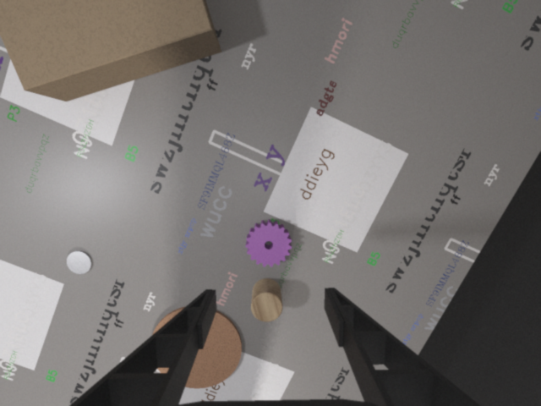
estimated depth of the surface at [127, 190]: 26 centimeters
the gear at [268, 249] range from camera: 26 centimeters
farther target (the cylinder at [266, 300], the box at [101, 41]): the cylinder
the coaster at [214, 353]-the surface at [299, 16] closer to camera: the surface at [299, 16]
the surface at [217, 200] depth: 26 centimeters
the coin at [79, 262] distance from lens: 27 centimeters
